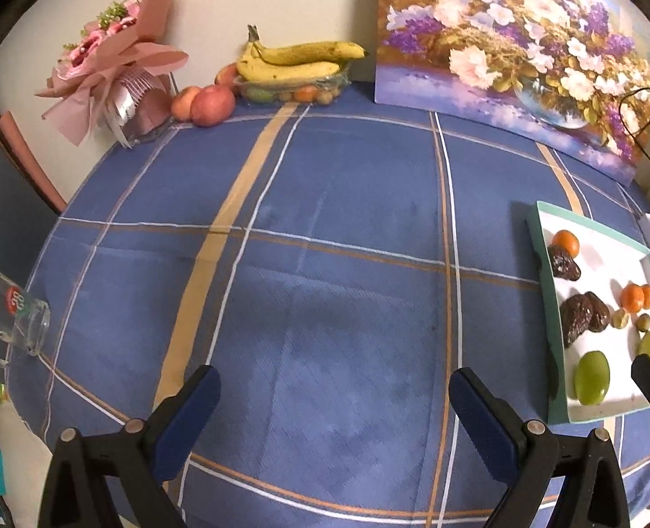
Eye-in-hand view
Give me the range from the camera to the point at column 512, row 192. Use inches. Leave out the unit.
10.9
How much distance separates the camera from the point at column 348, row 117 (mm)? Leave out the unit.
368
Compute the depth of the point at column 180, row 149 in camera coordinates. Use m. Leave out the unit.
0.370
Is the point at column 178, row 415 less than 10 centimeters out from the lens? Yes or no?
Yes
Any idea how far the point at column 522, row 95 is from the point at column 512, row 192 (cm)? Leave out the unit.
21.3
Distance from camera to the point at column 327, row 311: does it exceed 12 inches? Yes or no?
No
